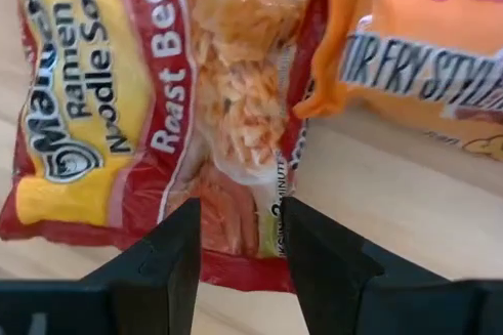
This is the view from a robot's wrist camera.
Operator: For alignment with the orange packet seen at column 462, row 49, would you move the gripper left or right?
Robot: Right.
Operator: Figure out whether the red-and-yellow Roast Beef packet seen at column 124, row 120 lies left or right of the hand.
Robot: Left.
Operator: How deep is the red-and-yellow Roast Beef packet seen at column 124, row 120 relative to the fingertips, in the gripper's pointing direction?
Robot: About 0.015 meters.
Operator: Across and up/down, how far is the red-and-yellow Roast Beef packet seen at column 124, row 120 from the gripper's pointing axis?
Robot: Left 0.041 meters; up 0.026 meters.
